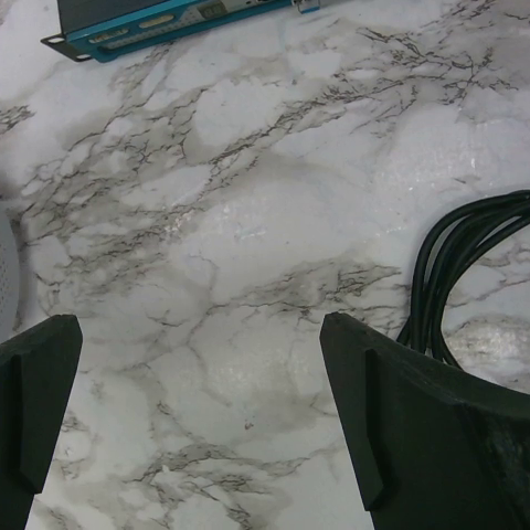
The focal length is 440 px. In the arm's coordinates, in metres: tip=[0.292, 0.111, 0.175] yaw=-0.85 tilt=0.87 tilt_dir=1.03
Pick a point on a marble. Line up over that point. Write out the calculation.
Marble: pixel (237, 182)
Where the gripper would land: (286, 282)
Offset right in the picture ~ -0.034 m
Offset up in the picture ~ 0.070 m
Picture right, in the arm's axes = (cos(yaw), sin(yaw)) = (cos(-0.85), sin(-0.85)) = (0.660, -0.751)
Picture up, in the arm's axes = (-sin(yaw), cos(yaw)) = (0.751, 0.660)
Move = offset right * picture right + offset up * picture up = -0.034 * (0.660, -0.751) + 0.070 * (0.751, 0.660) = (0.030, 0.072) m
New position = tip + move = (0.292, 0.111) + (0.030, 0.072) = (0.322, 0.183) m
Length of the move = sqrt(0.030**2 + 0.072**2) = 0.078 m
Lined up before the move (within 0.02 m)? 0.078 >= 0.02, so no
